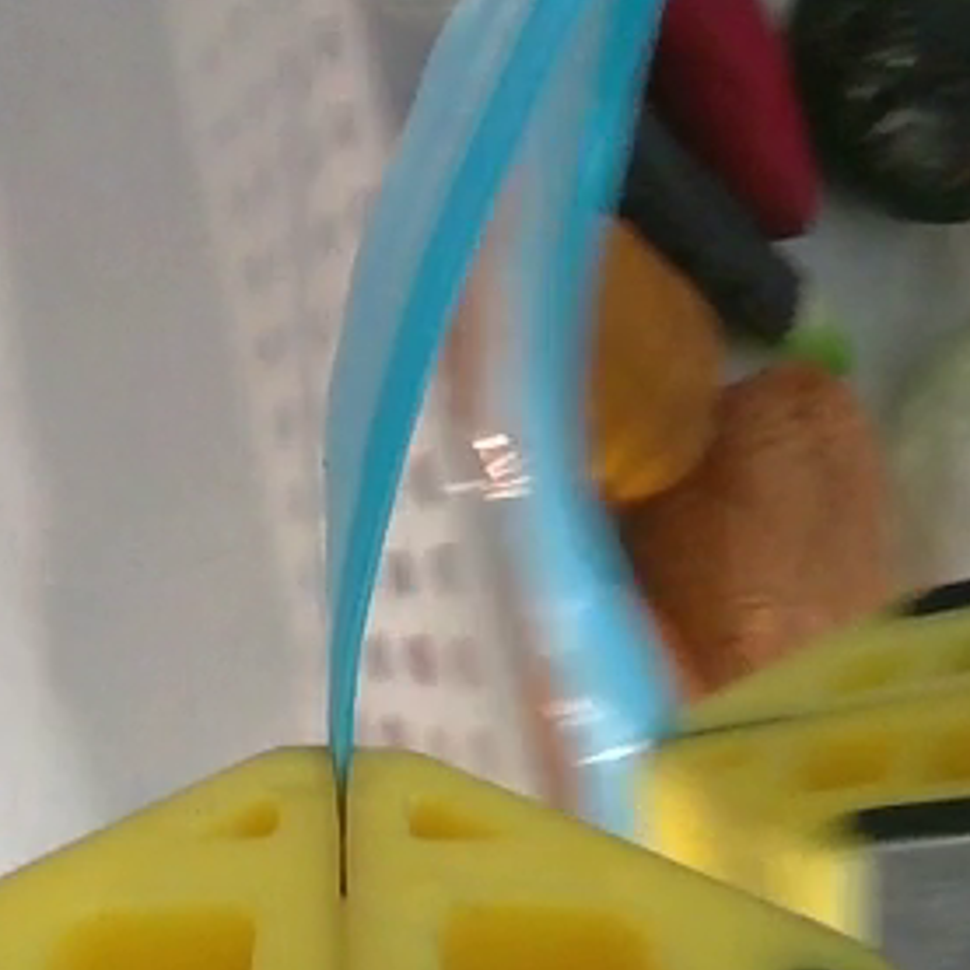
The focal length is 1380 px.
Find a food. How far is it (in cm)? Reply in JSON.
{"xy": [761, 551], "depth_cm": 28.3}
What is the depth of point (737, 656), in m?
0.28
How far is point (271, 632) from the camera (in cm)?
27.4
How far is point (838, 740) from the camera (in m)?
0.15
